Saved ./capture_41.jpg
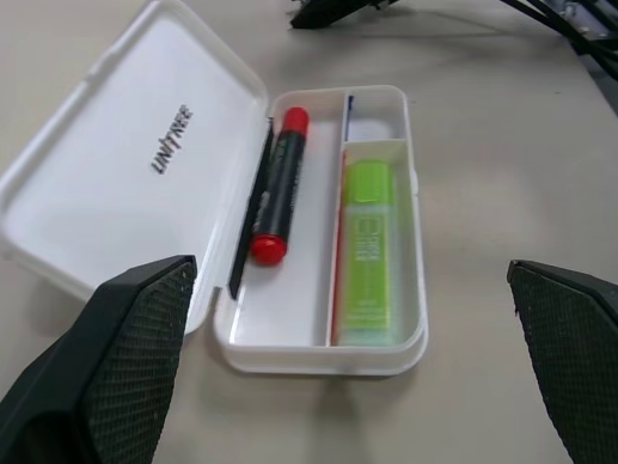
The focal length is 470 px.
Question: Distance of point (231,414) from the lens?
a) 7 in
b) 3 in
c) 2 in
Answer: a) 7 in

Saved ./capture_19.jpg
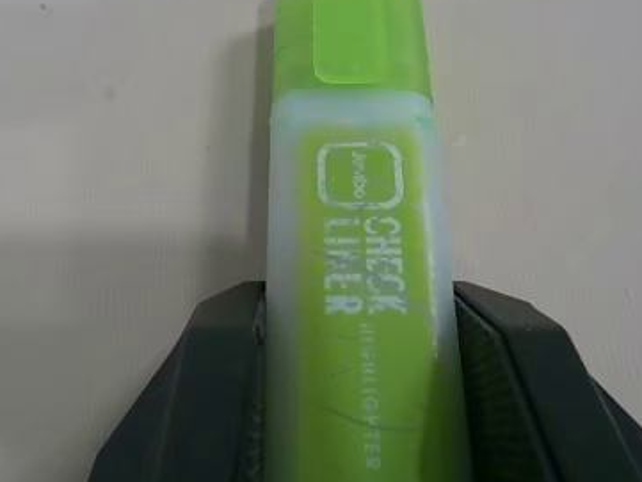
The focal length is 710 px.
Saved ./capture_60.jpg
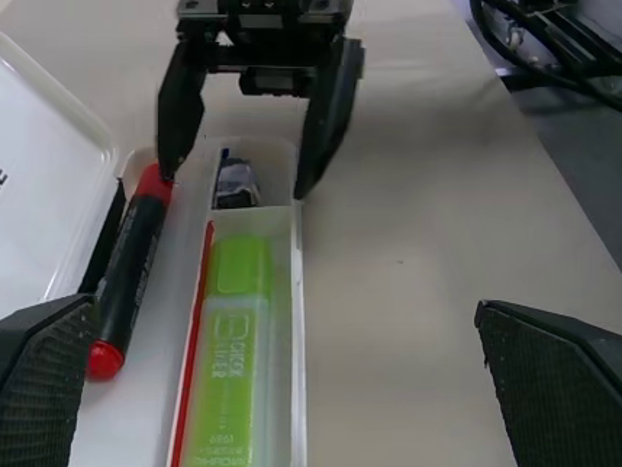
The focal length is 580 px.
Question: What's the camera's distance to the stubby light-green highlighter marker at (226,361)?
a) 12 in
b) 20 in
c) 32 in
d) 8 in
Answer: d) 8 in

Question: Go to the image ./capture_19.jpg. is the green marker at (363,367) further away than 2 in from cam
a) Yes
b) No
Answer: a) Yes

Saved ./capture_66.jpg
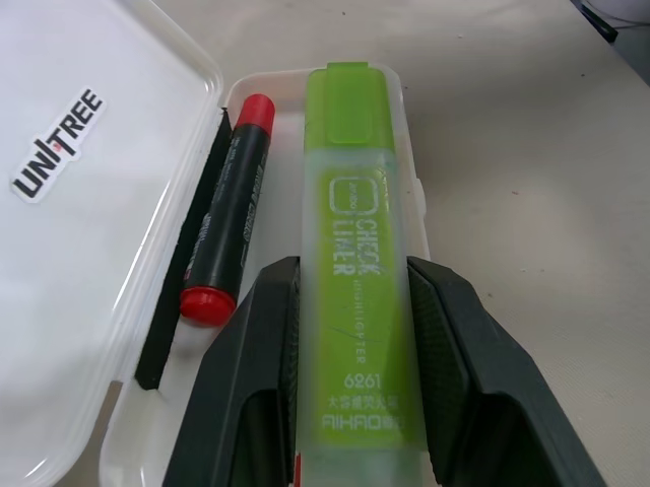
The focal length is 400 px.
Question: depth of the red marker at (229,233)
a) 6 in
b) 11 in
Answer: a) 6 in

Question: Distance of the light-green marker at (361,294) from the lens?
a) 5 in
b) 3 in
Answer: b) 3 in

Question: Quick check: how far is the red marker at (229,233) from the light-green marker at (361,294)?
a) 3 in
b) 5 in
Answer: a) 3 in

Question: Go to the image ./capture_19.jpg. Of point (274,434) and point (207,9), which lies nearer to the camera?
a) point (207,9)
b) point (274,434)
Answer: b) point (274,434)

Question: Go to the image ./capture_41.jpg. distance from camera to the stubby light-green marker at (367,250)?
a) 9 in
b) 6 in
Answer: a) 9 in

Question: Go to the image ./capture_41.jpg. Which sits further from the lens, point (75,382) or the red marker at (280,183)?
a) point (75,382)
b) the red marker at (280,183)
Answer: b) the red marker at (280,183)

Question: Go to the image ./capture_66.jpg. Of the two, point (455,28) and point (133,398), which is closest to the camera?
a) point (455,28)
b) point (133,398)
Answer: b) point (133,398)

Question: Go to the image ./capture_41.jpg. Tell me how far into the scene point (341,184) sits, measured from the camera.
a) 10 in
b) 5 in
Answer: a) 10 in

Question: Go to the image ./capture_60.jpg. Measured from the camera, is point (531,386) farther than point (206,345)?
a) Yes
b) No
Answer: b) No

